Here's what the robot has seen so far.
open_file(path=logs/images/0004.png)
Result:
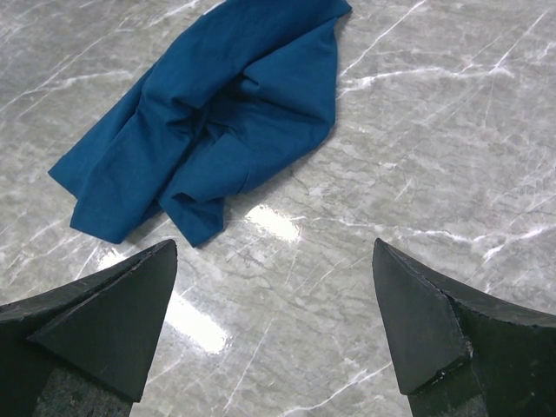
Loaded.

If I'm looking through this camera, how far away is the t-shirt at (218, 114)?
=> 376 mm
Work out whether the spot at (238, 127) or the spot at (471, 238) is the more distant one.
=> The spot at (238, 127)
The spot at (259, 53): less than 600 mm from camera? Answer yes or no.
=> Yes
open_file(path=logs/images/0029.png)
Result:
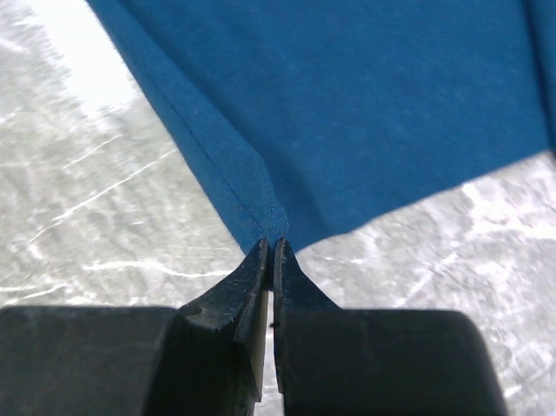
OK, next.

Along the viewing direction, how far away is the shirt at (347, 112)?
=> 204 mm
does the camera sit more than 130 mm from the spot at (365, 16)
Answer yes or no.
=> Yes
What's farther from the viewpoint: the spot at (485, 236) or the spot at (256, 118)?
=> The spot at (485, 236)
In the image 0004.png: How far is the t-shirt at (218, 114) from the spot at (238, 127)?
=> 29 mm
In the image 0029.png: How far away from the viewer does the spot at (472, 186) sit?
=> 226 mm
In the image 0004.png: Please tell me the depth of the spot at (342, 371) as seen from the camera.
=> 295 mm
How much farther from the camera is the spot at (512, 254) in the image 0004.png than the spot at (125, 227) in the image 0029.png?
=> 96 mm
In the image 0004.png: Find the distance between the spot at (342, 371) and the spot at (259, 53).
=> 313 mm
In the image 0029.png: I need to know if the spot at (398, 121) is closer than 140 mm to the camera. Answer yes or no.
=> No
